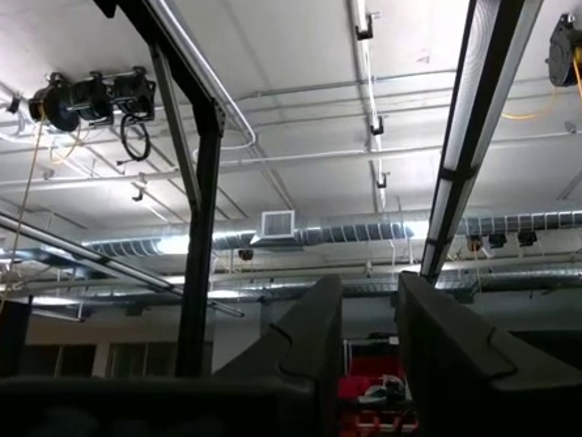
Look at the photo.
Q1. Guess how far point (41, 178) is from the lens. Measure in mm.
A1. 3684 mm

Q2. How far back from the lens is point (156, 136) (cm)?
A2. 316.4 cm

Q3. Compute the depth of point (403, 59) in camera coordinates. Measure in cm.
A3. 243.3 cm

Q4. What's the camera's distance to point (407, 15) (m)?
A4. 2.147 m

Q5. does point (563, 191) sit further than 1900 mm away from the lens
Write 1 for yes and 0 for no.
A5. 1

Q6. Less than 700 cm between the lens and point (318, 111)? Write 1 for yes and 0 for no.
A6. 1

